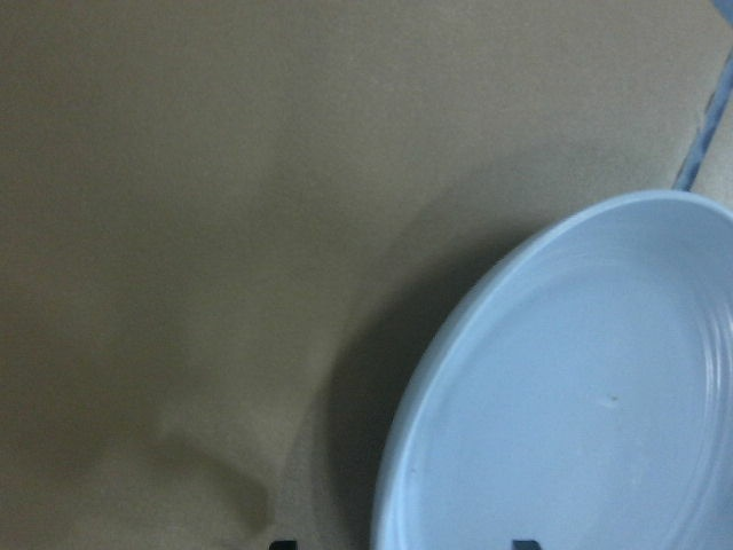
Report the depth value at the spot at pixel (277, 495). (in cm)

15.4 centimeters.

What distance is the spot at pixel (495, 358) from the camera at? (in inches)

7.0 inches from the camera.

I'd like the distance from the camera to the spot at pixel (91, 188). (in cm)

Approximately 12.1 centimeters.

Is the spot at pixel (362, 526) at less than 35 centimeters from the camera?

Yes.

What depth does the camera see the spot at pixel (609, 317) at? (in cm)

Estimated at 19.8 centimeters.

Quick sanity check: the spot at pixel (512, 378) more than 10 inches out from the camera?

No.

